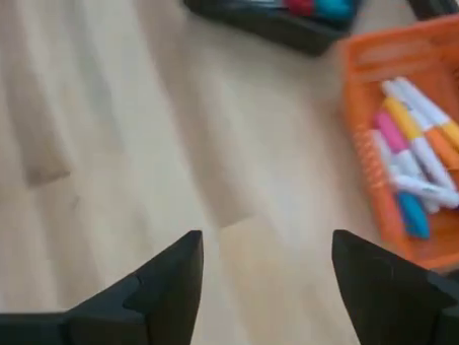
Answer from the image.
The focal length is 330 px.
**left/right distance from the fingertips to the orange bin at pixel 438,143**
right: 5.4 in

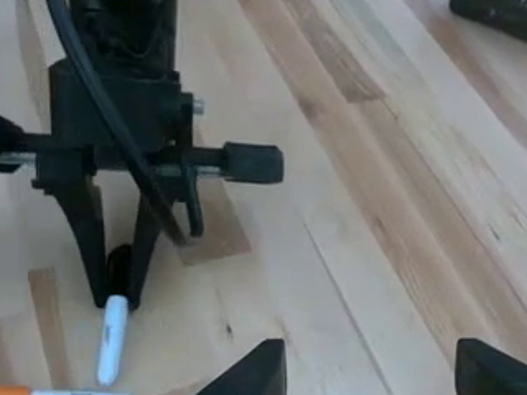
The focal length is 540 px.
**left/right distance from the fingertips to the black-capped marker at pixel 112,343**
left: 4.9 in

